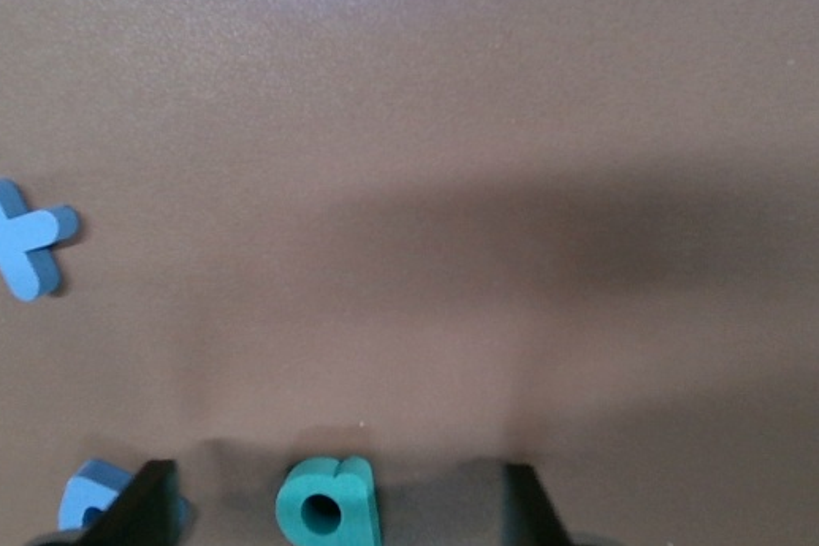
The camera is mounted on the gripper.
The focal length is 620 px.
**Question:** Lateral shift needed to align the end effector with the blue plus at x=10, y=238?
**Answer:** Roughly 7.9 centimeters to the left.

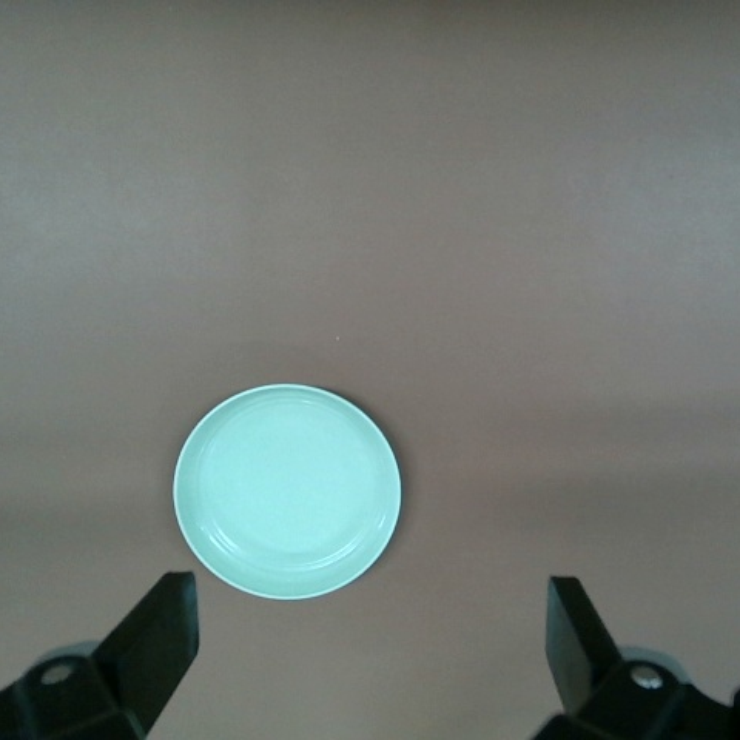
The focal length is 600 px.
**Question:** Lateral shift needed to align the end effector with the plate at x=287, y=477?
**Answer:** Roughly 10.4 centimeters to the left.

